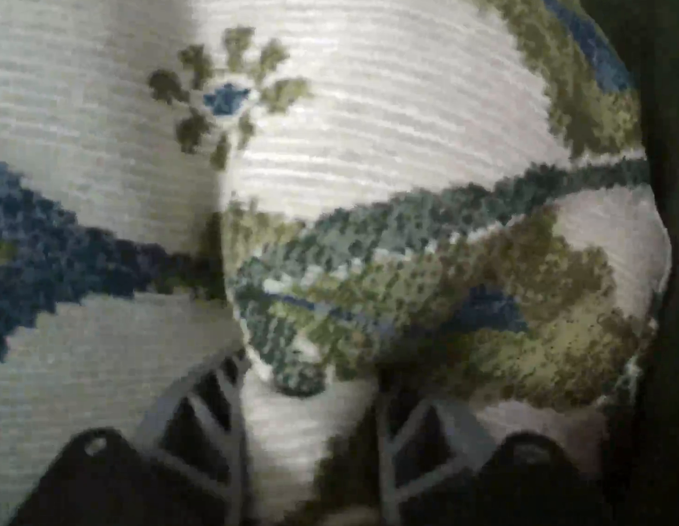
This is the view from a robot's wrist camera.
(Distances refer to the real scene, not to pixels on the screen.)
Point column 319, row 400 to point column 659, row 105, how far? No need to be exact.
About 18 centimetres.
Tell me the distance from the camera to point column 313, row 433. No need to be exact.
Point column 313, row 433 sits about 9 centimetres away.
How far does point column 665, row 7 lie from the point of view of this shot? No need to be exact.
Roughly 19 centimetres from the viewpoint.
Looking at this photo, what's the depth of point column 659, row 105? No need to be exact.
The camera is 17 centimetres from point column 659, row 105.
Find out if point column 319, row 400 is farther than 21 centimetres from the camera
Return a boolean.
False
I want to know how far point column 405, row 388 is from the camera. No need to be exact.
It's about 10 centimetres away.
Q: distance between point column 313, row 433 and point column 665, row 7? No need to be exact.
25 centimetres or so.
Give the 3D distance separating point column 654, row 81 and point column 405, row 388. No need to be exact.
It comes to 18 centimetres.
